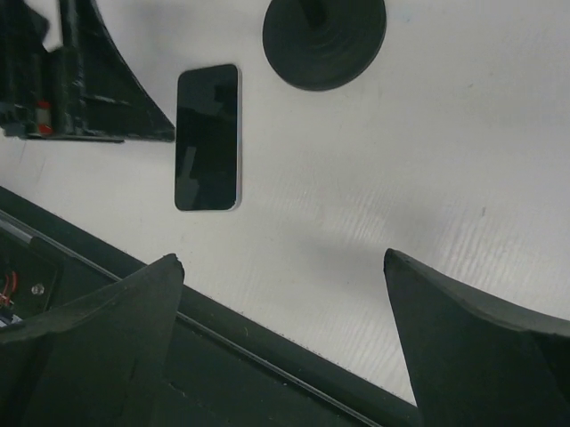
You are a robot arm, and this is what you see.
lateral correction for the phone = left
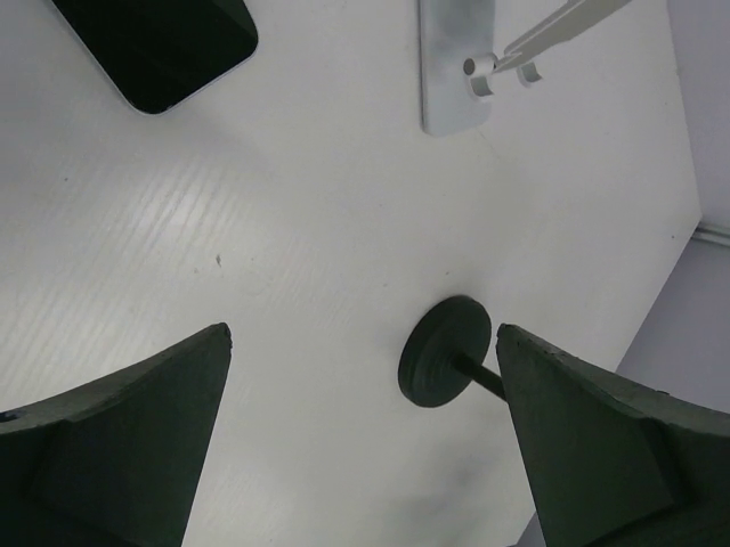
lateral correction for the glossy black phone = left
